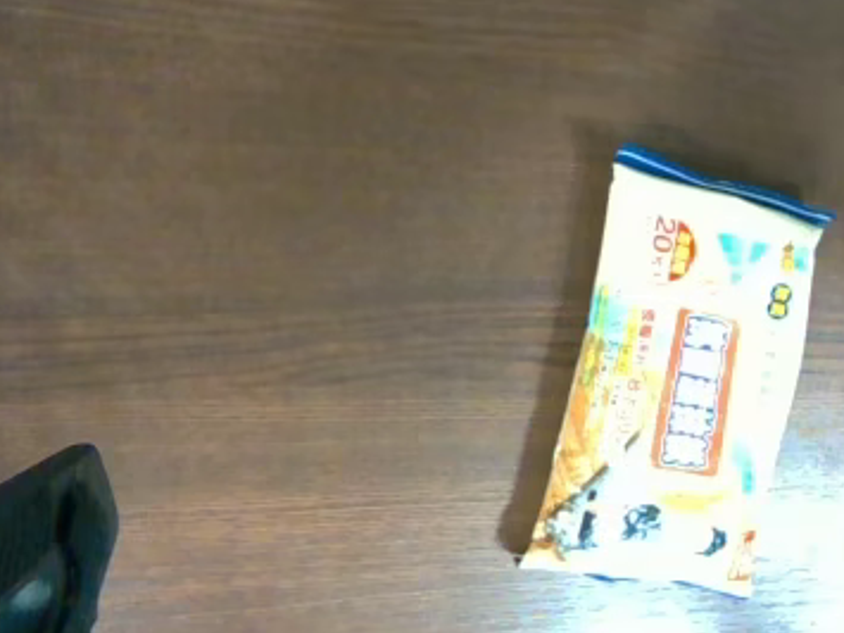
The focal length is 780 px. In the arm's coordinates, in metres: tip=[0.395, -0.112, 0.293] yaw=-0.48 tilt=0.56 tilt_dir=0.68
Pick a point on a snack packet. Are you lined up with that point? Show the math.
Snack packet: at (681, 391)
Spot straight below the gripper: (345, 305)
Gap right in the image ≈ 0.188 m
Gap up in the image ≈ -0.049 m
Image right, in the arm's axes = (cos(yaw), sin(yaw)) = (cos(-0.48), sin(-0.48)) = (0.887, -0.462)
Image up, in the arm's axes = (-sin(yaw), cos(yaw)) = (0.462, 0.887)
Move = gap right · image right + gap up · image up = 0.188 · (0.887, -0.462) + (-0.049) · (0.462, 0.887) = (0.144, -0.130) m
Goal = tip + move = (0.395, -0.112) + (0.144, -0.130) = (0.539, -0.242) m
Length of the move = √(0.144² + (-0.130)²) = 0.194 m
Lined up (within 0.02 m)? 0.194 ≥ 0.02, so no
